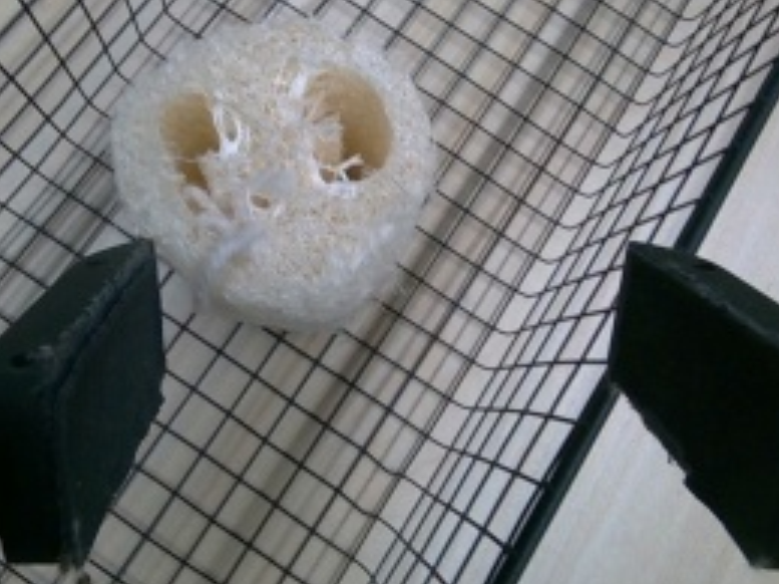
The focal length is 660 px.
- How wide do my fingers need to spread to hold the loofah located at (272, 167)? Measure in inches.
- 2.4 in
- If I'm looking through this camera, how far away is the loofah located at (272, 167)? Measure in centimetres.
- 12.1 cm
